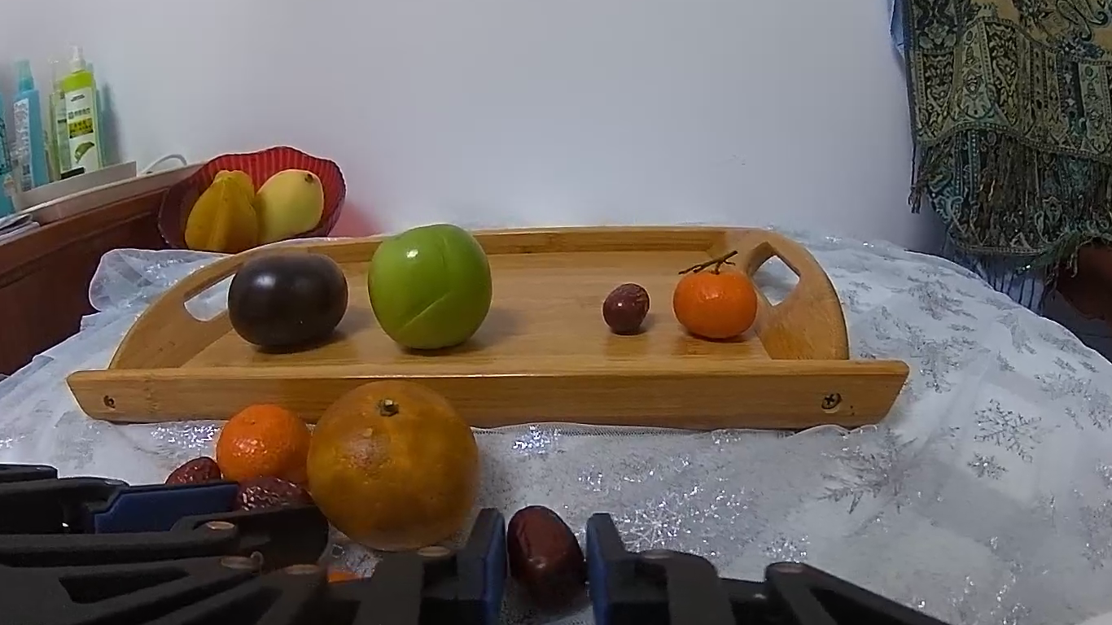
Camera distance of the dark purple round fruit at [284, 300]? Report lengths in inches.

~11.1 inches

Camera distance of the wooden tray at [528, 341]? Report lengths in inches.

~11.5 inches

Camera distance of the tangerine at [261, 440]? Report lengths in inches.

~7.7 inches

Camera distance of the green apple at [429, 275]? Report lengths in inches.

~10.1 inches

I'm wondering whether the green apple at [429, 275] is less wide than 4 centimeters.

no

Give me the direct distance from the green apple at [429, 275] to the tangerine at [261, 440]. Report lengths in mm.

~103 millimeters

